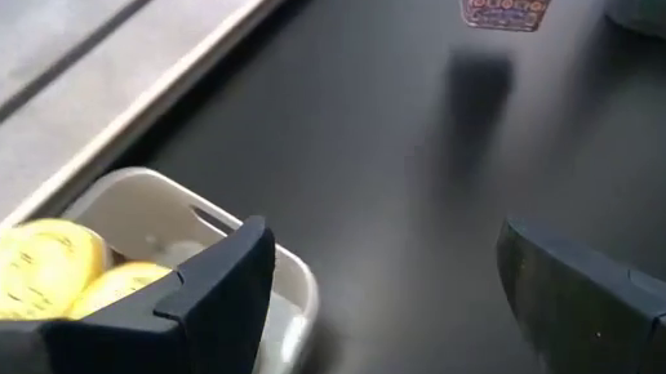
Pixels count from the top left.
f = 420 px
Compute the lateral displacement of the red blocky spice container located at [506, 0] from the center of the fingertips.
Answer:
Measured sideways from the fingers, the position of the red blocky spice container is 0.117 meters to the right.
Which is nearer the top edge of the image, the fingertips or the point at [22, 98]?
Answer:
The point at [22, 98] is nearer the top of the image than the fingertips.
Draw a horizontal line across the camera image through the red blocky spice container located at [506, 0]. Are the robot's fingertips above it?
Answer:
No.
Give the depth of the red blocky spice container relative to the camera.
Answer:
The distance between the camera and the red blocky spice container comes out to 0.330 meters.
